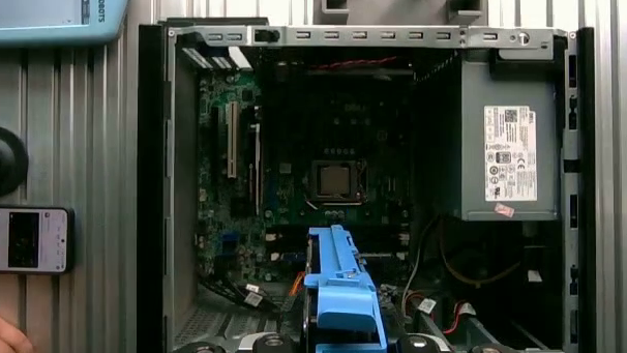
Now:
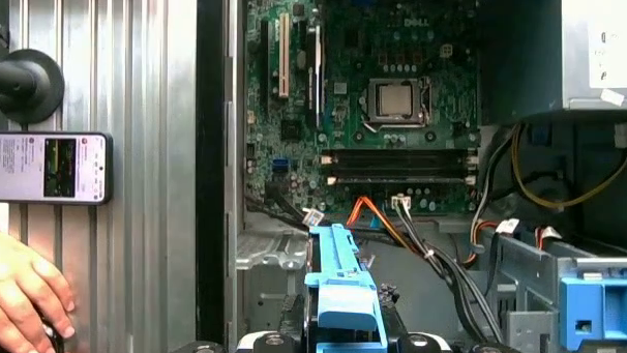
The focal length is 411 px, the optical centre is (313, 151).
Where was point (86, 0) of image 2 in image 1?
[49, 82]
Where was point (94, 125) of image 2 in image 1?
[57, 199]
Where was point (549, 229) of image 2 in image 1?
[466, 305]
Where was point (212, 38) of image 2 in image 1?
[151, 163]
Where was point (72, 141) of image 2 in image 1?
[36, 215]
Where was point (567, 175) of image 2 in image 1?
[488, 248]
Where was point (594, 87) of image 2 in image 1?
[489, 200]
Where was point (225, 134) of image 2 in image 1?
[163, 247]
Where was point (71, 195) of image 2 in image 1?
[34, 265]
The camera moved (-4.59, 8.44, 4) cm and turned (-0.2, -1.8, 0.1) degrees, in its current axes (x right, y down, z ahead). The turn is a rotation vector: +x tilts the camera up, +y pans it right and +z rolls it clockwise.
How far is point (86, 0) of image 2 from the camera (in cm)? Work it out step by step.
Match in image 1: (49, 82)
Lens distortion: small
Corrected for the turn = (49, 82) rotated by (0.2, 1.8, -0.1) degrees = (67, 82)
Parallax in y = 82 − 0 = 82 px
Pixels from centre = 82 − 151 = -69 px
Depth = (focal length × move down − pixels from centre × move ahead) ÷ parallax = (411 × 8.44 − (-69) × 4) ÷ 82 = (3468.84 − (-276)) ÷ 82 = 3744.84 ÷ 82 = 45.7 cm
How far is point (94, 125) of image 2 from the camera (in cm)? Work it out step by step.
Match in image 1: (57, 199)
Lens distortion: small
Corrected for the turn = (57, 199) rotated by (0.2, 1.8, -0.1) degrees = (75, 197)
Parallax in y = 197 − 125 = 72 px
Pixels from centre = 197 − 151 = 46 px
Depth = (focal length × move down − pixels from centre × move ahead) ÷ parallax = (411 × 8.44 − 46 × 4) ÷ 72 = (3468.84 − 184) ÷ 72 = 3284.84 ÷ 72 = 45.6 cm
